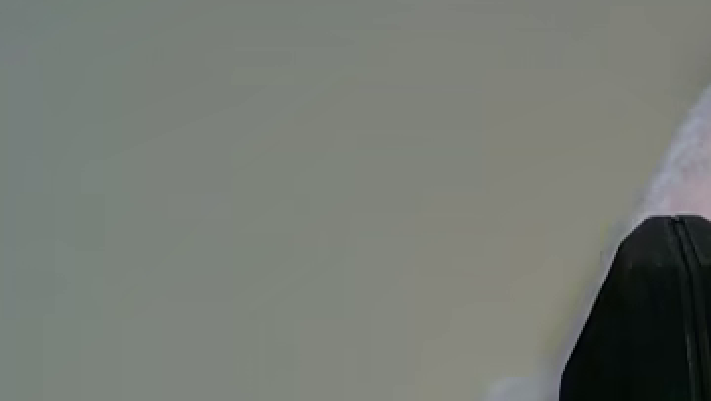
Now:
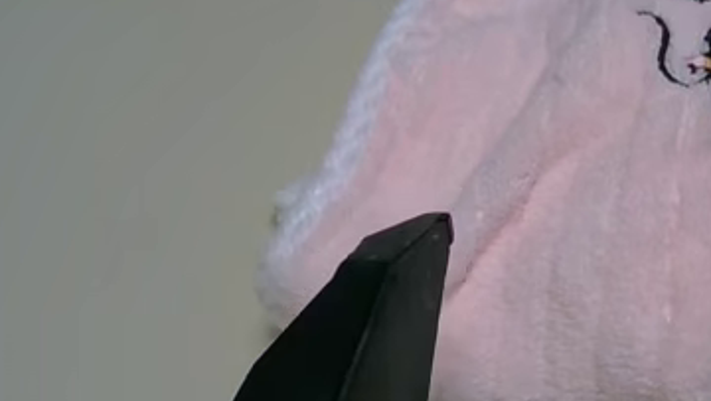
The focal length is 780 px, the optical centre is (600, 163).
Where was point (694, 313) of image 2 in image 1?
out of view
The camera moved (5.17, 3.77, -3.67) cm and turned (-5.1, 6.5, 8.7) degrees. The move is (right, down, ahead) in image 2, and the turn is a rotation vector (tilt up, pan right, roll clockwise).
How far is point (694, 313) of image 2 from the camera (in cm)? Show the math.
In image 1: out of view, so can't triangulate
Depth by eye ≈ 17.2 cm
